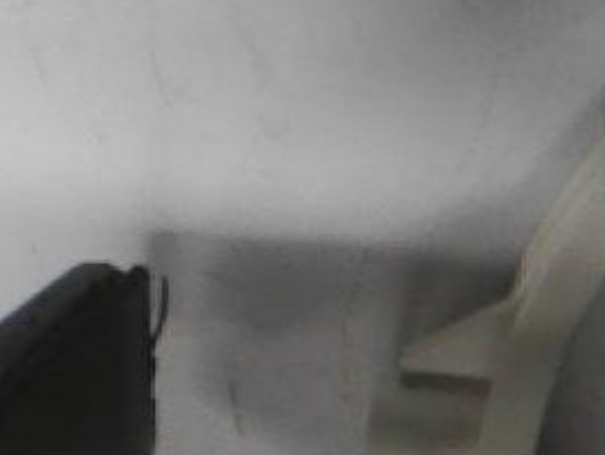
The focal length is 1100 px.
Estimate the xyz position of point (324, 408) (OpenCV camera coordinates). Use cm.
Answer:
(0.3, 2.2, 13.9)

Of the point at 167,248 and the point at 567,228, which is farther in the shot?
the point at 167,248

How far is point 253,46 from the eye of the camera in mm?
130

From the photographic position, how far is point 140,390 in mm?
122

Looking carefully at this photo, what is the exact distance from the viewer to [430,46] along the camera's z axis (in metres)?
0.126

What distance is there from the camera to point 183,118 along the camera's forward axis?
134 mm

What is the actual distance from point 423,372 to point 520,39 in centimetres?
4.0

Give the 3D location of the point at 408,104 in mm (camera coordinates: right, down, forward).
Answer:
(12, -14, 128)

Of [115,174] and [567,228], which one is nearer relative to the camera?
[567,228]

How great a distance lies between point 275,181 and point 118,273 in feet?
0.080

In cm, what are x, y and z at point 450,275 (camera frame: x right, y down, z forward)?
(1.8, 0.6, 13.2)

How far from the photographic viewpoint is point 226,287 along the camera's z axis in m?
0.137

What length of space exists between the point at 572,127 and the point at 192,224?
4.7 cm

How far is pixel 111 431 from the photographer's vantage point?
0.114 metres

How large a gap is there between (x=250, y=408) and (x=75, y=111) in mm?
42

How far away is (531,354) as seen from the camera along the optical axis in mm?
116

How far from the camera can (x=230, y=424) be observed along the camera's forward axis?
5.56 inches

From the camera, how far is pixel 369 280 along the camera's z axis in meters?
0.134

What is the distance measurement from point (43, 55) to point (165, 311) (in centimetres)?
3.4

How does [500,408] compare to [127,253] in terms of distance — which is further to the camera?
[127,253]
